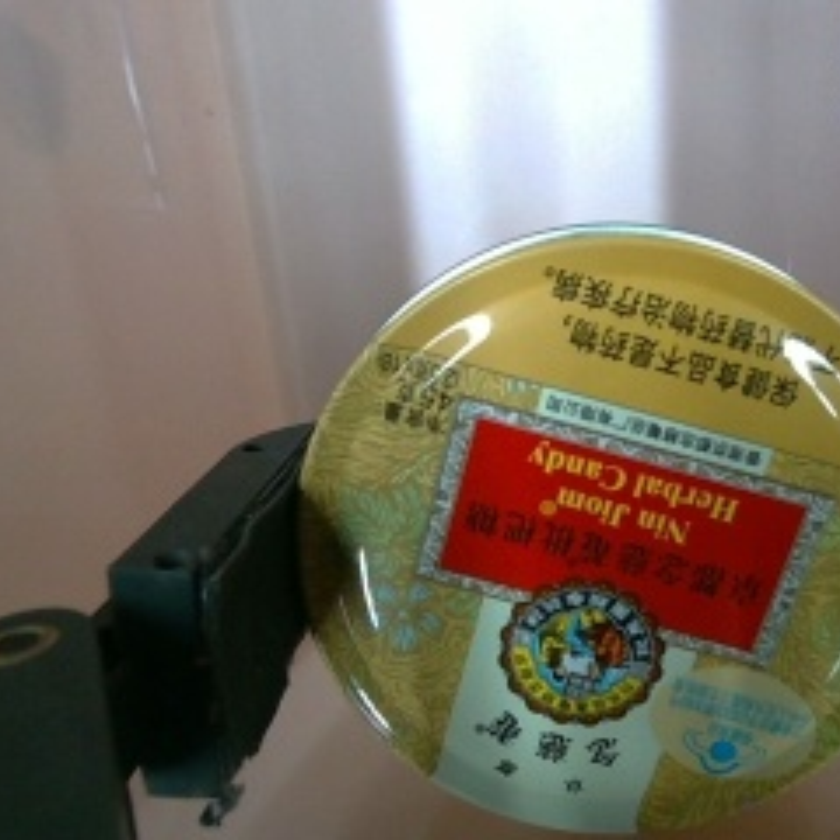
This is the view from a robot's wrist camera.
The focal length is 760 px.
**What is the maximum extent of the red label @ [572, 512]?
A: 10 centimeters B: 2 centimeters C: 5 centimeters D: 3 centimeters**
D

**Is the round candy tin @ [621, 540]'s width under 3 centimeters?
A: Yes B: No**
B

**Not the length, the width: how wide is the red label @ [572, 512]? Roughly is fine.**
1 centimeter

